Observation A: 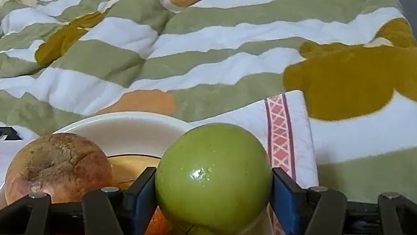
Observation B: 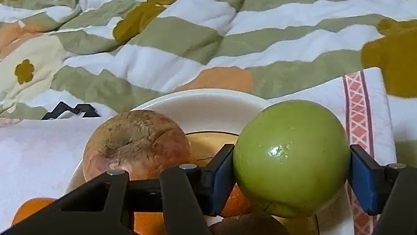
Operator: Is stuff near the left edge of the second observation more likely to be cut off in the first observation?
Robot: yes
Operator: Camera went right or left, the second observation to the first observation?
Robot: right
